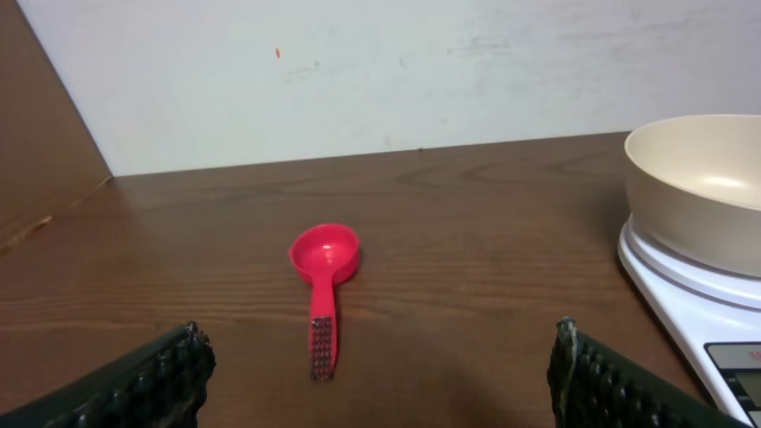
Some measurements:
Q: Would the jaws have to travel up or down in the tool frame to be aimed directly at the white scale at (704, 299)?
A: down
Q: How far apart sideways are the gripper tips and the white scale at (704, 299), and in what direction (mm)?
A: 222 right
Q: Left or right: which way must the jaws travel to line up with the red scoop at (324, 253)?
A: left
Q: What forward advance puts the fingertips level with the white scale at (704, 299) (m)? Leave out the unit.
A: 0.141
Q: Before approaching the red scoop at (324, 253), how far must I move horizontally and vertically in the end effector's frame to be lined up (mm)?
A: 59 left, 130 down
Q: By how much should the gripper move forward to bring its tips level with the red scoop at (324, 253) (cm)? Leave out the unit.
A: 25.3
